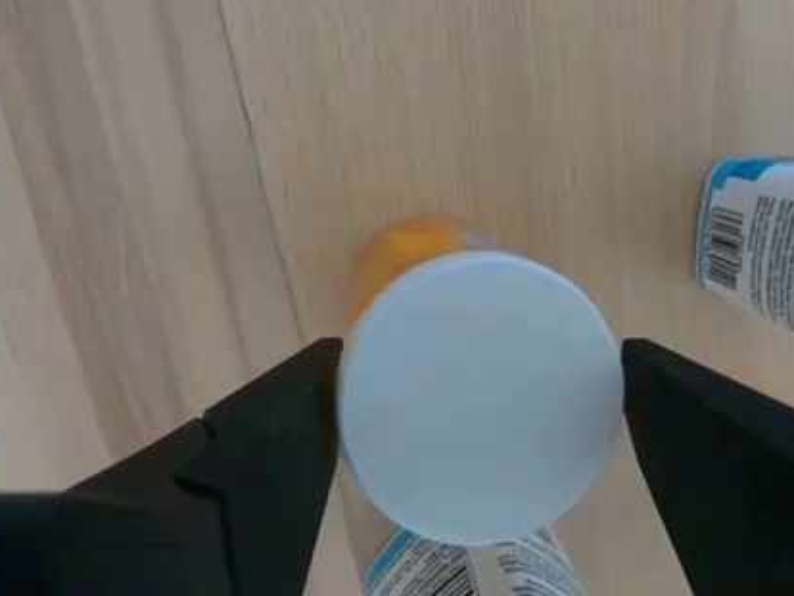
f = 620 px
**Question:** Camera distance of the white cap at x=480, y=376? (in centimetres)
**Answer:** 8.9 centimetres from the camera.

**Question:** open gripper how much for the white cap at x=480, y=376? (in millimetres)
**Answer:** Somewhere near 41 millimetres.

